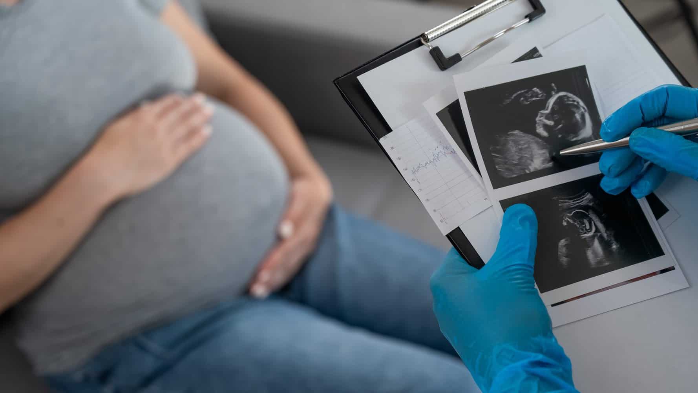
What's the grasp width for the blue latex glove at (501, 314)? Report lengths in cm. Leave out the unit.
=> 8.0
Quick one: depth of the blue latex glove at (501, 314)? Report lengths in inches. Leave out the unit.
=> 19.9
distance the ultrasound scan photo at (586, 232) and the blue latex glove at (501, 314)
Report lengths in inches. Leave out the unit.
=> 3.6
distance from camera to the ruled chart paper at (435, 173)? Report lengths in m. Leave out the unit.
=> 0.474
